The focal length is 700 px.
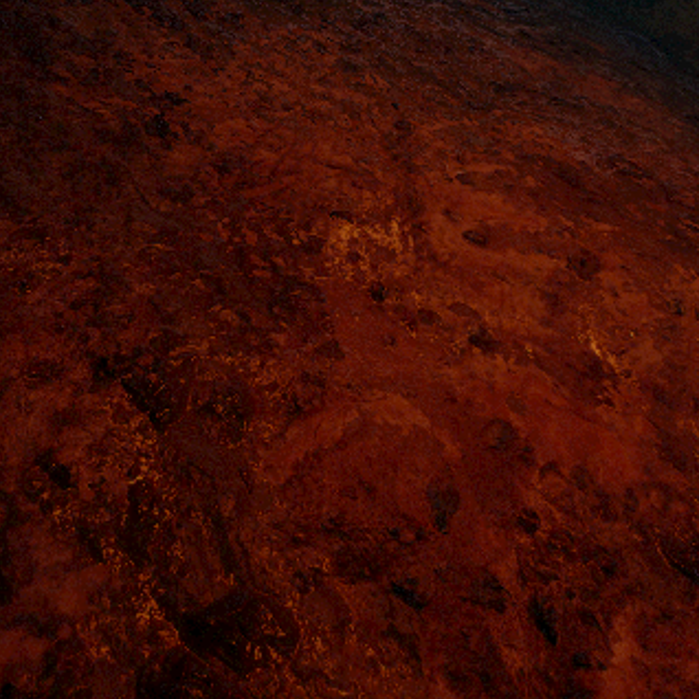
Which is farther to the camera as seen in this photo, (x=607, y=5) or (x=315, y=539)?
(x=607, y=5)

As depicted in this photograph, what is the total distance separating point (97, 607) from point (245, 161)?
1.42 metres

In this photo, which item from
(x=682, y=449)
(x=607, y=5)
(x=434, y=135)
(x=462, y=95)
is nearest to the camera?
(x=682, y=449)

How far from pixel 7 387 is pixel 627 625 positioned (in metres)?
1.40

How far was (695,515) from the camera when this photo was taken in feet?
6.39

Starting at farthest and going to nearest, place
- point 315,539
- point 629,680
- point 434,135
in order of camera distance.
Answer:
point 434,135, point 629,680, point 315,539

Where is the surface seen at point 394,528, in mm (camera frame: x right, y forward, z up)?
(83, 1591, -369)

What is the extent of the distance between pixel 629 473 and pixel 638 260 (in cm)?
88

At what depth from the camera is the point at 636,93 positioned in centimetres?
376

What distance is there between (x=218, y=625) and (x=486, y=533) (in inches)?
26.1

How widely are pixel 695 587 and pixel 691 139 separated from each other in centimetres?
240

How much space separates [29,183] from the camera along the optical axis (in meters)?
1.76

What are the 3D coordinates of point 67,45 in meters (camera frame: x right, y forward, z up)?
(-0.98, 2.22, 1.06)

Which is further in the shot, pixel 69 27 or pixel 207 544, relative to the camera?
pixel 69 27

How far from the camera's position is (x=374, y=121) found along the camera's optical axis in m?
2.66

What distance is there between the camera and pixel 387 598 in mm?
1490

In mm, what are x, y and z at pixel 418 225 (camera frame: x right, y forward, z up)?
(216, 2317, 419)

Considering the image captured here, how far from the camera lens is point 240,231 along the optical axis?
199 centimetres

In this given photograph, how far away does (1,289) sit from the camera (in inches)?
59.9

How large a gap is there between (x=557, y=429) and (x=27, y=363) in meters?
1.31

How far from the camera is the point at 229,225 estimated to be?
6.51 feet

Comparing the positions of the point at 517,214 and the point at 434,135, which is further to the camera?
the point at 434,135

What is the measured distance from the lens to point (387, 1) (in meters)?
3.42
